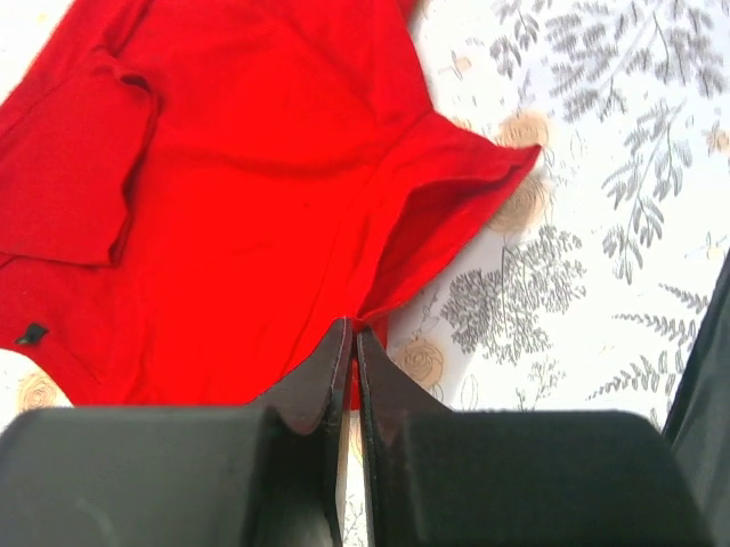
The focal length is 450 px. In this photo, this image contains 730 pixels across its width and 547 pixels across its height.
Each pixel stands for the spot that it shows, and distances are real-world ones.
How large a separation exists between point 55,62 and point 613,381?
0.47m

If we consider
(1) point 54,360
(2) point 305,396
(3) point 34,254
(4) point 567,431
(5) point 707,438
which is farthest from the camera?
(3) point 34,254

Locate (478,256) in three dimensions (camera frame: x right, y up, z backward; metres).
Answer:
(0.068, 0.012, -0.248)

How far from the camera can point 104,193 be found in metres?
0.32

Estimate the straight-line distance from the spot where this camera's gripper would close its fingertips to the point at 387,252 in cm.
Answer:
10.0

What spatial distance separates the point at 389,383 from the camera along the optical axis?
0.09m

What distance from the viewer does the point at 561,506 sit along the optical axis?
0.093 ft

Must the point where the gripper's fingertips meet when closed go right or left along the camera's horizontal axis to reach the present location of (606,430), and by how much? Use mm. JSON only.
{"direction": "right", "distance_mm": 19}

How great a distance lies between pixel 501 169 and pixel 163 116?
24.5cm

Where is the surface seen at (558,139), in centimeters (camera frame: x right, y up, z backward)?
(11.6, 7.9, -25.5)

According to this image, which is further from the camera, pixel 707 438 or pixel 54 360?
pixel 54 360

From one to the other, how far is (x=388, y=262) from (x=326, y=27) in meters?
0.19

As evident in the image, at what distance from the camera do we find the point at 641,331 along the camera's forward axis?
0.716 feet

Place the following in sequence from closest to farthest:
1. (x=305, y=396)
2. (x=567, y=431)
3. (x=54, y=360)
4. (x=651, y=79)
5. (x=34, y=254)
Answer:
(x=567, y=431) → (x=305, y=396) → (x=651, y=79) → (x=54, y=360) → (x=34, y=254)

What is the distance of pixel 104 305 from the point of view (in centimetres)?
29.7

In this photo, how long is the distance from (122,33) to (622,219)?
395 mm

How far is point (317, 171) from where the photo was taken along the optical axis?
28.6cm

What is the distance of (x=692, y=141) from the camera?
0.774ft

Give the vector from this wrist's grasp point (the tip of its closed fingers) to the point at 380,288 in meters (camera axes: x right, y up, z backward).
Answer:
(0.014, 0.012, -0.090)

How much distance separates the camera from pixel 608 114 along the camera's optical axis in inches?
9.91

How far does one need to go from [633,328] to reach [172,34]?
1.253 ft

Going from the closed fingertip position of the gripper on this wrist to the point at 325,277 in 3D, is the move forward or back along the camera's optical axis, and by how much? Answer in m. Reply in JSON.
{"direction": "forward", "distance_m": 0.114}

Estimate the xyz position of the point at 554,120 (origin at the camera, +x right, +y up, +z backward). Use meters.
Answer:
(0.116, 0.092, -0.259)

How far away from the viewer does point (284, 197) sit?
0.29 m

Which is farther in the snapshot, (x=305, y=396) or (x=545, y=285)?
(x=545, y=285)

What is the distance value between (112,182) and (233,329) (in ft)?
0.48

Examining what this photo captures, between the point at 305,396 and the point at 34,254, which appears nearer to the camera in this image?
the point at 305,396
